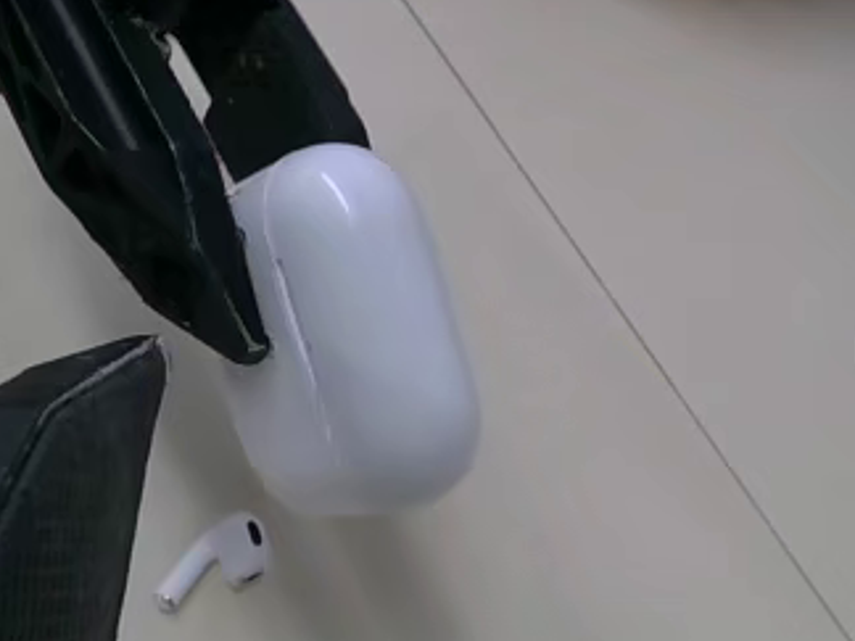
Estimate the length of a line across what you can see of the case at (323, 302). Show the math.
True span ~ 4.8 cm
Edges: (282, 160), (384, 509)
Span in pixels = sqrt((384 - 282)**2 + (509 - 160)**2) = 364 px
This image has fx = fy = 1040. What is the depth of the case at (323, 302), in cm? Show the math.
Depth = focal length * true span / span in pixels = 1040 * 4.8 / 364 = 13.7 cm
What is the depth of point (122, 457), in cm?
9.0
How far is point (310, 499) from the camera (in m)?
0.137
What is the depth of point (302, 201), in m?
0.138
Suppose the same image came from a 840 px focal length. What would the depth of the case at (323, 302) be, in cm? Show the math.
Depth = focal length * true span / span in pixels = 840 * 4.8 / 364 = 11.1 cm
